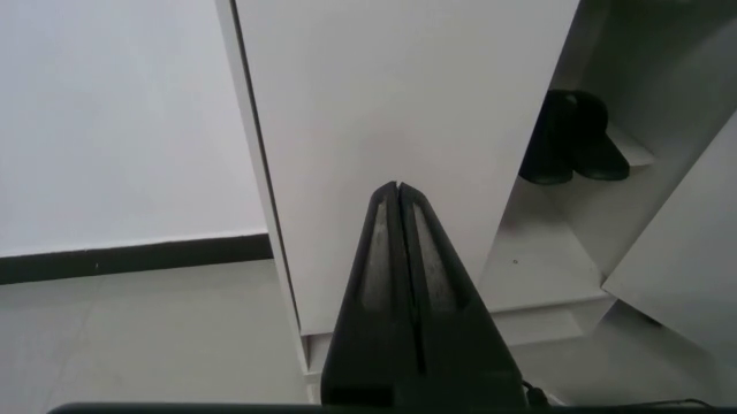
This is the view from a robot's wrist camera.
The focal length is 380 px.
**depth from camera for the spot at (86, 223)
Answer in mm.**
~701 millimetres

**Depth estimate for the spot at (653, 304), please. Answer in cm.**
~56 centimetres

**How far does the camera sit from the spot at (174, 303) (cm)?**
~74 centimetres

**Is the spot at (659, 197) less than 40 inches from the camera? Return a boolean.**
true

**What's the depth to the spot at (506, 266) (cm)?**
~65 centimetres

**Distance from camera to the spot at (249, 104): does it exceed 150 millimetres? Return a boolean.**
true

